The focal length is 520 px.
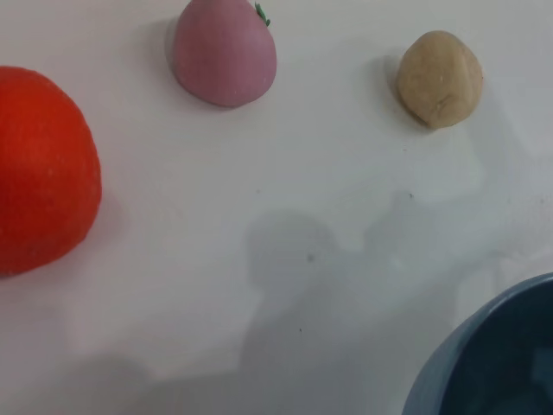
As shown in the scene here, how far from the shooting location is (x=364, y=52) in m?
0.386

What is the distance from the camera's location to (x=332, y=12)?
1.277 ft

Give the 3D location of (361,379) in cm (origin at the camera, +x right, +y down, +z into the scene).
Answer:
(4.8, 9.0, 28.0)

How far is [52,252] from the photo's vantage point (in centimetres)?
21.8

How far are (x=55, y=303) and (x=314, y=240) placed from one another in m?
0.140

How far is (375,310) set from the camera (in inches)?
11.84

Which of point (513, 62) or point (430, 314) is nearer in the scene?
point (430, 314)

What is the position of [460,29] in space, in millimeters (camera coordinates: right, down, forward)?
(160, -151, 447)

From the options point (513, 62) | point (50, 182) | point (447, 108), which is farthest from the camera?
point (513, 62)

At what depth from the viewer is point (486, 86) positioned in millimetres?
430

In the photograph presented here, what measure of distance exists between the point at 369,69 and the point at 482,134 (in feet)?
0.335

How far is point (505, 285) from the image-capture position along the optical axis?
35.1 cm

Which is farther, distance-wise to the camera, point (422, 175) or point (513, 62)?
point (513, 62)

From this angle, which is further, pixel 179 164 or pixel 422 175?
pixel 422 175

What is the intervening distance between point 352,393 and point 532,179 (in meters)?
0.237

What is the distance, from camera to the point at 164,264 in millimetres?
262

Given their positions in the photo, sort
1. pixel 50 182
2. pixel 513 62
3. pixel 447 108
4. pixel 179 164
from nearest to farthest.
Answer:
pixel 50 182 < pixel 179 164 < pixel 447 108 < pixel 513 62

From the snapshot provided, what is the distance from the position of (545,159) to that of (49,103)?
37.2 cm

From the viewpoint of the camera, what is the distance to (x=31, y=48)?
0.919 feet

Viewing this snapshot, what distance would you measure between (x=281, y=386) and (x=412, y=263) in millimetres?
118

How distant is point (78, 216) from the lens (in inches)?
8.60

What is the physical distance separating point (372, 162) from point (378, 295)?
0.090 metres

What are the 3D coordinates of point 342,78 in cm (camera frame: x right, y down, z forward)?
(5.0, -9.1, 36.6)
